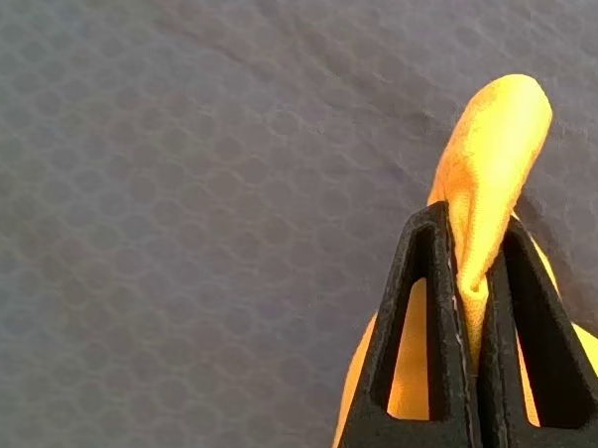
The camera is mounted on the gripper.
Between the spot at pixel <239, 9> and the spot at pixel <508, 179>, the object deeper in the scene is the spot at pixel <239, 9>.
From the viewpoint of this photo, the spot at pixel <82, 418> is 15.4 centimetres away.
The depth of the spot at pixel <203, 398> is 15.0 centimetres.
In this image, the depth of the spot at pixel <548, 383> is roughly 9.1 centimetres.
Along the camera's viewing axis, the spot at pixel <221, 287> is 15.6 centimetres out.
The spot at pixel <318, 223> lies at roughly 15.7 centimetres from the camera.
